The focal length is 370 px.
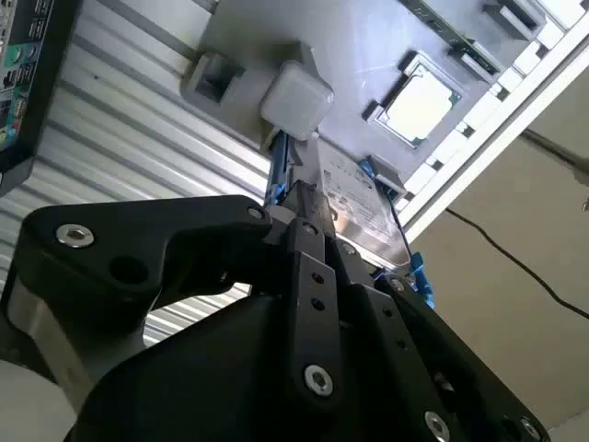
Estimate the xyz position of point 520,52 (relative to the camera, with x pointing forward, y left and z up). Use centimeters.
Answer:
(28.1, -17.7, 13.0)

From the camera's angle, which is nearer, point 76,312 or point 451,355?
point 76,312

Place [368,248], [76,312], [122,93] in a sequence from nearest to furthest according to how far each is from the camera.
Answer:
[76,312] < [368,248] < [122,93]

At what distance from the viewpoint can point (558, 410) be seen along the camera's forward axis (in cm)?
212.7

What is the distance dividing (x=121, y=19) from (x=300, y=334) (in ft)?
0.990

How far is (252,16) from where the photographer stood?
0.900ft

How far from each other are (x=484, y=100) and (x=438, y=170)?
7.1cm

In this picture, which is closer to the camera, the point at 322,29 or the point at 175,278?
the point at 175,278

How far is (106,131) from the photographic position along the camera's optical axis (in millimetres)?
324

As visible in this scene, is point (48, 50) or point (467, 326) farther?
point (467, 326)

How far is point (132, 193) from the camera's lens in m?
0.358

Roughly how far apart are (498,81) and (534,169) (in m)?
1.177

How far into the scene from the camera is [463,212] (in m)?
1.356

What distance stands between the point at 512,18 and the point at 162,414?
32.5 cm

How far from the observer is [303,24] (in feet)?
0.900

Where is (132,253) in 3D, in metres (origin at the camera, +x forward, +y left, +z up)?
(0.075, 0.033, -0.007)

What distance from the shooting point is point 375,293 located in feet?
0.331

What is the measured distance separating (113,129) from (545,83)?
14.78 inches

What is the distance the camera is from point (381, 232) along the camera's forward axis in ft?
0.792

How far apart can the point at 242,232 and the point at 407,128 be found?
9.68 inches

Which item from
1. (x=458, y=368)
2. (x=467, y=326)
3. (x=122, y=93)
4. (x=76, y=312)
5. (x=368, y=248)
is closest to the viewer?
(x=76, y=312)

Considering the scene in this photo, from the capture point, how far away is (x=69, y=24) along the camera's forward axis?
27.9 centimetres

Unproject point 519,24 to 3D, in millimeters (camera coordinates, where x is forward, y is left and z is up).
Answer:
(262, -164, 142)
